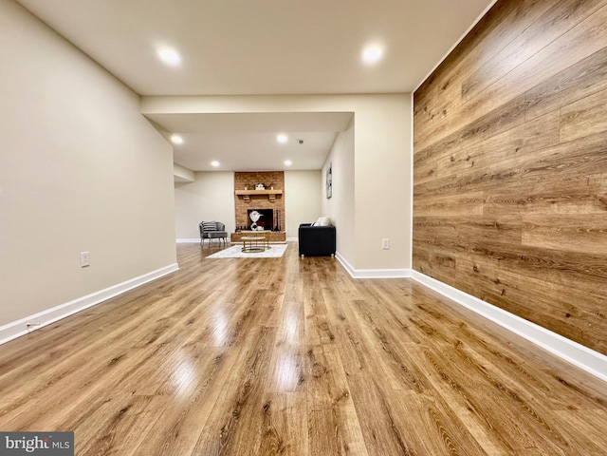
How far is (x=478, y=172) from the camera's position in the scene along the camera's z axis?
1.82 meters

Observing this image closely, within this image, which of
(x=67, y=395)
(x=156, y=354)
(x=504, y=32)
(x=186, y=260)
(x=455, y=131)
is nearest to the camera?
(x=67, y=395)

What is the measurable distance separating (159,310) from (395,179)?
114 inches

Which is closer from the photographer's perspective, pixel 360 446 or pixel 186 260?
pixel 360 446

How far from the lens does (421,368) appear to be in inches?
46.3

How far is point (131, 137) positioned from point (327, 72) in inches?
93.1

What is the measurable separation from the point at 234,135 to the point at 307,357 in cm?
421

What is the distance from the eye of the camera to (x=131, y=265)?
2641 mm

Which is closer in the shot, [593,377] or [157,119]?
[593,377]

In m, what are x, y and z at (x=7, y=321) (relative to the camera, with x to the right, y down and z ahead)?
(-1.96, 0.62, 1.52)

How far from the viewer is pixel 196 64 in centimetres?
226

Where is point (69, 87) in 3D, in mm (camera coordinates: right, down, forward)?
(-2013, -1205, 1976)

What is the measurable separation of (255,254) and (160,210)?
7.24 feet

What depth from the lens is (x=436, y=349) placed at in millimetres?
1346

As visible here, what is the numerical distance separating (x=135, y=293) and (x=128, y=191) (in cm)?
115

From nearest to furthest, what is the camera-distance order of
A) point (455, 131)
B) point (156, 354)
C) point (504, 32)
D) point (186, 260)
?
point (156, 354)
point (504, 32)
point (455, 131)
point (186, 260)

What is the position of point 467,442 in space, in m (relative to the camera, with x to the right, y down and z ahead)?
(0.56, 0.73, 0.78)

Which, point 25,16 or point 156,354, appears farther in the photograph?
point 25,16

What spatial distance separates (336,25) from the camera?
182 cm

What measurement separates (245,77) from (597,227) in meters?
2.96

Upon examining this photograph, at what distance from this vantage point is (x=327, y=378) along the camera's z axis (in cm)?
110

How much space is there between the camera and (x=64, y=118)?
1.92m

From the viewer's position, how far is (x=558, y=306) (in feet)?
4.22
